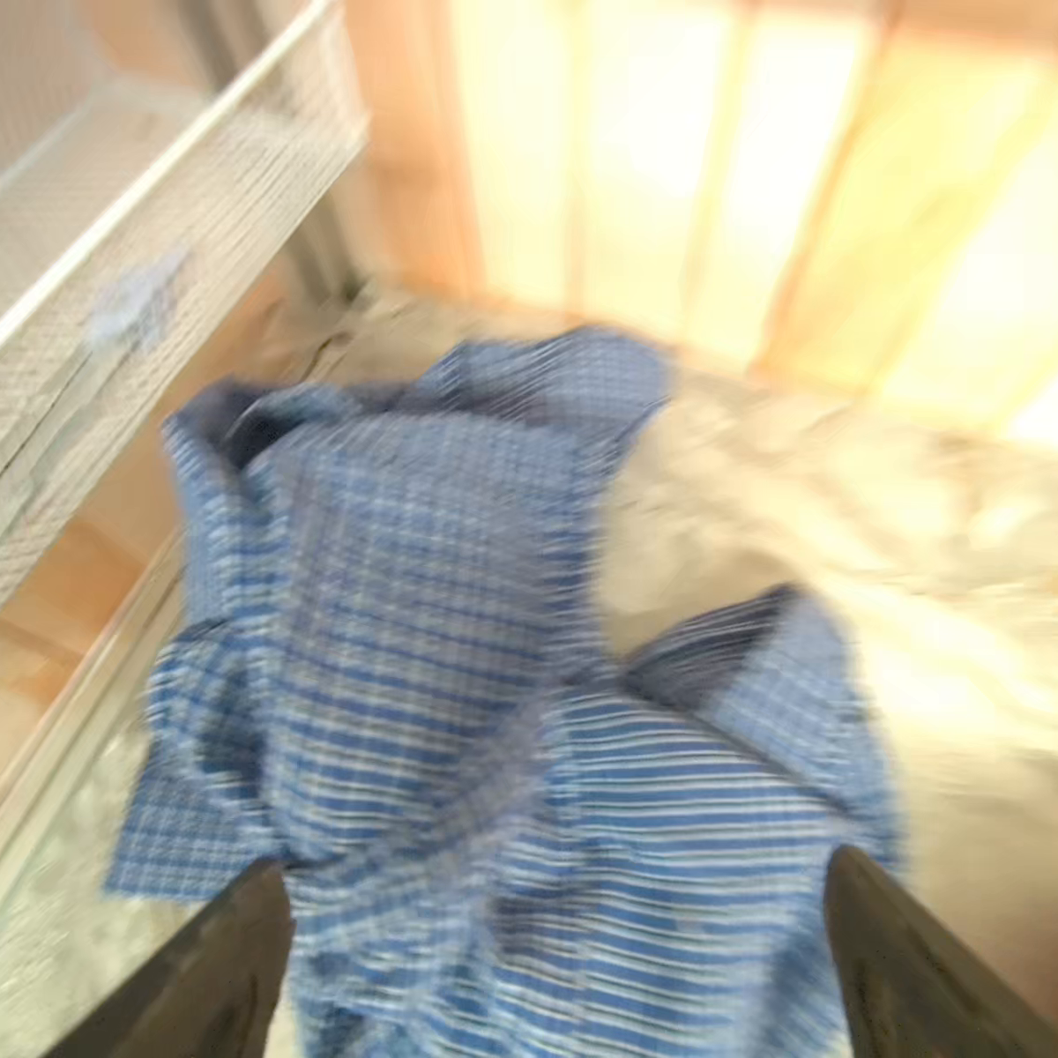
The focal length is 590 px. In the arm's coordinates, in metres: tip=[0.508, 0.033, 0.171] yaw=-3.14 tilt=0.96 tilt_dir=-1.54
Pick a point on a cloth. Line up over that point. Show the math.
Cloth: at (551, 828)
Spot straight below the gripper: (563, 884)
Error right in the image ~ -0.004 m
Error up in the image ~ 0.015 m
Image right, in the arm's axes = (cos(yaw), sin(yaw)) = (cos(-3.14), sin(-3.14)) = (-1.000, -0.002)
Image up, in the arm's axes = (-sin(yaw), cos(yaw)) = (0.002, -1.000)
Move = error right * image right + error up * image up = -0.004 * (-1.000, -0.002) + 0.015 * (0.002, -1.000) = (0.004, -0.015) m
New position = tip + move = (0.508, 0.033) + (0.004, -0.015) = (0.512, 0.018) m
Distance to move = sqrt(0.004**2 + (-0.015)**2) = 0.016 m
Lined up before moving (within 0.02 m)? 0.016 < 0.02, so yes
